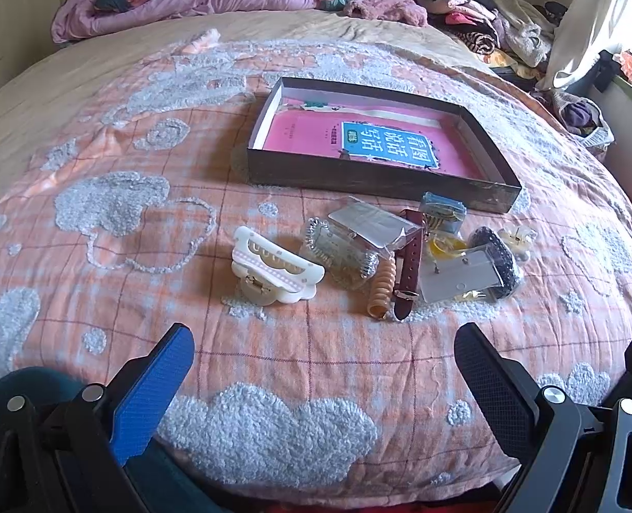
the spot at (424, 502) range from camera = 22 centimeters
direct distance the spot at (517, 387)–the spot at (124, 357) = 24 centimeters
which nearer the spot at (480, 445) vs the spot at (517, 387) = the spot at (517, 387)
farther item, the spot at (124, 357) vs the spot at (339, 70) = the spot at (339, 70)
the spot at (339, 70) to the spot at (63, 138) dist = 54 centimeters
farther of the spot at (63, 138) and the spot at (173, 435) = the spot at (63, 138)
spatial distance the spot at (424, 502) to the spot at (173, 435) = 23 centimeters
